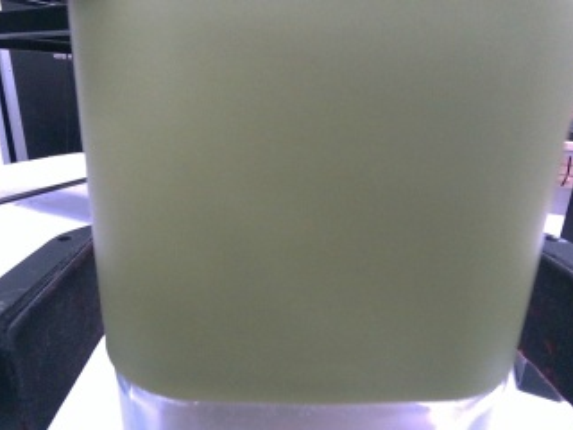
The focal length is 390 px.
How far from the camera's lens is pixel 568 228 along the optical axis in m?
0.130

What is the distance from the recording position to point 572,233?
13.0 cm

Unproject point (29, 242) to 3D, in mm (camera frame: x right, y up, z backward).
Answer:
(-183, -20, -264)

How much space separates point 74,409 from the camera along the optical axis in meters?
0.134

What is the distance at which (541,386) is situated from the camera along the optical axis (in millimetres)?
149

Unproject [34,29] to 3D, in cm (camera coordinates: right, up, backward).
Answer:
(-14.4, 10.6, -21.2)

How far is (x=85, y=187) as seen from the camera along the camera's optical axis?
1.327ft

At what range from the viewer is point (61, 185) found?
0.398 metres

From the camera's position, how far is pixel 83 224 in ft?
0.996

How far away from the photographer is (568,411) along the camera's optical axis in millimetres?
146

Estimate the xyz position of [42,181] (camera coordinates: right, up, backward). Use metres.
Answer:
(-0.281, 0.038, -0.427)

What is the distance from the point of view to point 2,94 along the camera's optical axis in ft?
5.256
